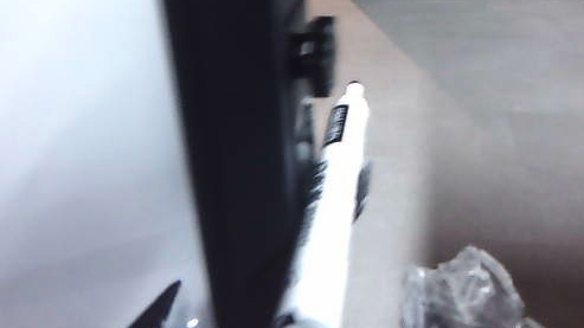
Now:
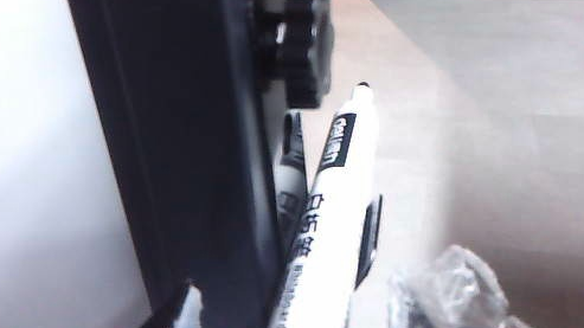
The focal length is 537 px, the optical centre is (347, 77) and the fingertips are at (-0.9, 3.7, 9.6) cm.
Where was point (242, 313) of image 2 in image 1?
[275, 237]
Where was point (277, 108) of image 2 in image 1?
[299, 98]
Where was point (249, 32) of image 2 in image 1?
[285, 48]
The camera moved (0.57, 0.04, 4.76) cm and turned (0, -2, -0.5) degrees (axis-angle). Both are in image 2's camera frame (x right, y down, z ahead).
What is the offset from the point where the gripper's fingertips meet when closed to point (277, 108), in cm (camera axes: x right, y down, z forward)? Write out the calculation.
Same point in image 1: (299, 98)
Lens distortion: small
With the camera's turn undone = (299, 98) rotated by (0, 2, 0.5) degrees = (318, 98)
Disparity in x = 318 - 277 = 41 px
Pixels from centre = 318 - 347 = -29 px
Depth = (focal length * move right - pixels from centre * move ahead) / disparity = (537 * 0.57 - (-29) * 4.76) / 41 = (306.09 - (-138.04)) / 41 = 444.13 / 41 = 10.8 cm
Right of the camera = (x - centre x) * depth / focal length = (277 - 347) * 10.8 / 537 = -1.4 cm
Down from the camera = (y - centre y) * depth / focal length = (108 - 77) * 10.8 / 537 = 0.6 cm
Offset = (right, down, depth) - fingertips = (-1.4, 0.6, 10.8) - (-0.9, 3.7, 9.6) = (-0.5, -3.1, 1.2) cm
Between the fingers? no
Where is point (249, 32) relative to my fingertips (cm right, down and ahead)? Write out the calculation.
Same point in image 1: (285, 48)
Lens distortion: small
With the camera's turn undone = (285, 48) rotated by (0, 2, 0.5) degrees = (304, 48)
Disparity in x = 304 - 249 = 55 px
Pixels from centre = 304 - 347 = -43 px
Depth = (focal length * move right - pixels from centre * move ahead) / disparity = (537 * 0.57 - (-43) * 4.76) / 55 = (306.09 - (-204.68)) / 55 = 510.77 / 55 = 9.3 cm
Right of the camera = (x - centre x) * depth / focal length = (249 - 347) * 9.3 / 537 = -1.7 cm
Down from the camera = (y - centre y) * depth / focal length = (32 - 77) * 9.3 / 537 = -0.8 cm
Offset = (right, down, depth) - fingertips = (-1.7, -0.8, 9.3) - (-0.9, 3.7, 9.6) = (-0.8, -4.5, -0.3) cm
Between the fingers? no
